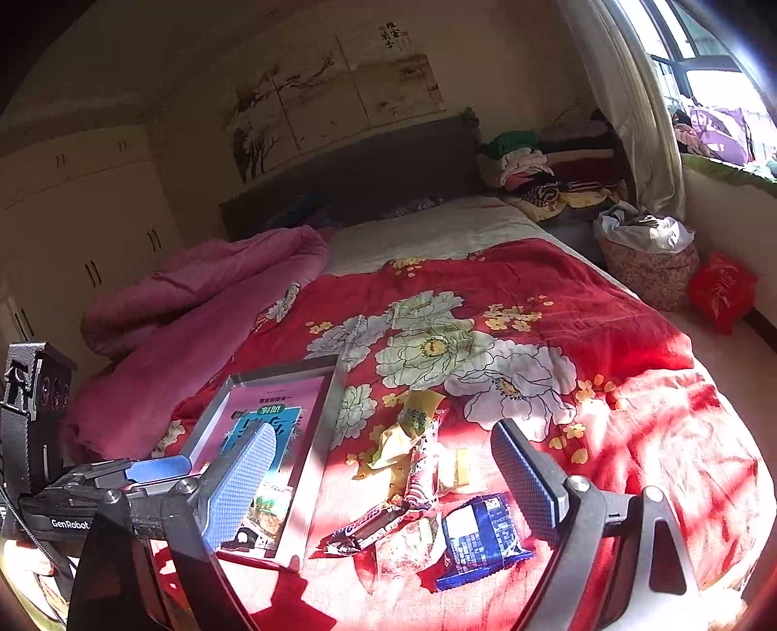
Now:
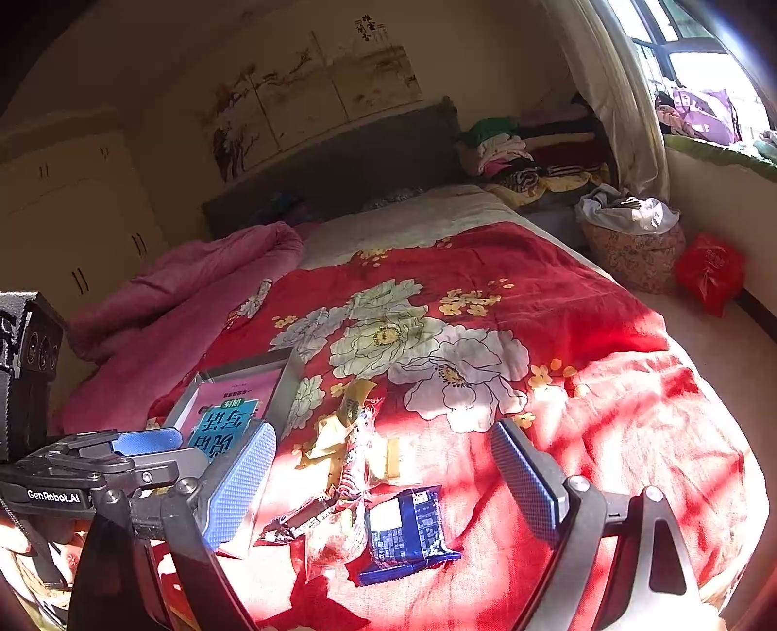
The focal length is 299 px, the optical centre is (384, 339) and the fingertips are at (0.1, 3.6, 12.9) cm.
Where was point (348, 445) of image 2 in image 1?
[414, 455]
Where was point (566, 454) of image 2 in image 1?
[615, 460]
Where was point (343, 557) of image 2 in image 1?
[418, 565]
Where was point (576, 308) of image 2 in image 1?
[616, 328]
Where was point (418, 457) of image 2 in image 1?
[482, 465]
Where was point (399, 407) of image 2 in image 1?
[460, 418]
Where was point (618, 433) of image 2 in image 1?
[657, 442]
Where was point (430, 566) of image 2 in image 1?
[505, 566]
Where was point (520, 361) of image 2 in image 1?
[569, 376]
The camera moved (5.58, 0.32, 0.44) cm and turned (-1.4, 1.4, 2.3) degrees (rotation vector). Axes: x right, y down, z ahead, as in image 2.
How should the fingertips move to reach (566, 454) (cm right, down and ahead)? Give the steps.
Match in image 1: (615, 460)
Lens distortion: too large to triangulate
Depth by eye ≈ 17.9 cm
Right of the camera ≈ 13.4 cm
Down from the camera ≈ 8.4 cm
Offset = (right, down, depth) - fingertips = (13.4, 8.4, 17.9) - (0.1, 3.6, 12.9) = (13.3, 4.8, 5.0) cm
Between the fingers? no
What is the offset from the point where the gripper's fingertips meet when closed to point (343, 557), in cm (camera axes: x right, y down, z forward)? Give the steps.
Match in image 1: (418, 565)
Lens distortion: too large to triangulate
Depth by eye ≈ 16.6 cm
Right of the camera ≈ -2.9 cm
Down from the camera ≈ 15.1 cm
Offset = (right, down, depth) - fingertips = (-2.9, 15.1, 16.6) - (0.1, 3.6, 12.9) = (-3.0, 11.5, 3.7) cm
Between the fingers? no
